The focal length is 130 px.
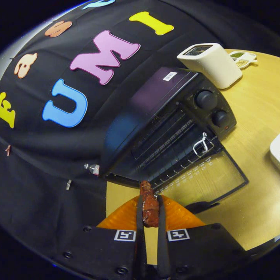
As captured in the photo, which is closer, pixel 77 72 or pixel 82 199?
pixel 77 72

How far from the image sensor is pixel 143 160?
40.3 cm

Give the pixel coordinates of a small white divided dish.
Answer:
[243, 58]

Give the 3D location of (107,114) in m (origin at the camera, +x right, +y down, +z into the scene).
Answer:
(-0.209, -0.188, 0.773)

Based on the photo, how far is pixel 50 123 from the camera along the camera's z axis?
748 millimetres

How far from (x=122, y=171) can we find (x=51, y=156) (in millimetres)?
833

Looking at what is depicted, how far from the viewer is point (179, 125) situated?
0.335 m

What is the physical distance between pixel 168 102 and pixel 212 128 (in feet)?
0.387

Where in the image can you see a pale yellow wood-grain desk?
(269, 117)

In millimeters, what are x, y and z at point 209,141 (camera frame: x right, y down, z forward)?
(144, 2, 238)

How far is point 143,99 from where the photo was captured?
275 mm

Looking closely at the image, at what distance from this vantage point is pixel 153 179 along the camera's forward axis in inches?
13.83

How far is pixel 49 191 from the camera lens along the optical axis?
740mm

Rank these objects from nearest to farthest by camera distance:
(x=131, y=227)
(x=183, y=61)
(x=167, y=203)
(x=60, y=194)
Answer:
(x=131, y=227) → (x=167, y=203) → (x=183, y=61) → (x=60, y=194)

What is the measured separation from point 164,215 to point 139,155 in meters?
0.323

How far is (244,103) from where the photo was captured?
0.792 ft

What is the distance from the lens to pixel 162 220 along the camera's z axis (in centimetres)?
7.7

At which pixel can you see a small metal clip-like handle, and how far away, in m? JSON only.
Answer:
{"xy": [201, 146], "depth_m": 0.240}

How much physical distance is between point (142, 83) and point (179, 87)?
575mm
